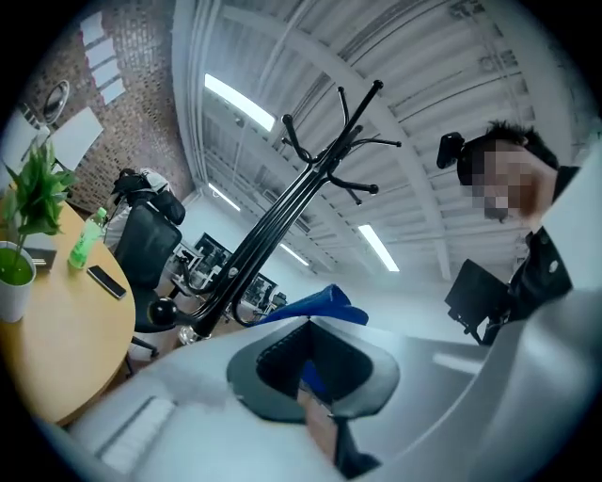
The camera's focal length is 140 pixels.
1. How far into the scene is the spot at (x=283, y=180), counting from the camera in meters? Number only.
2.38
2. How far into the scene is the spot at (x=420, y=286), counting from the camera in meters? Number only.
2.48
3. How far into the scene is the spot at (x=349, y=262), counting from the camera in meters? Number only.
4.47
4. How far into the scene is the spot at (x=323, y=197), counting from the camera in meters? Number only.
2.69
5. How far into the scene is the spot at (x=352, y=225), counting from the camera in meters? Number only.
2.95
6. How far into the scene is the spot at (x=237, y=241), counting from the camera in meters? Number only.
5.00
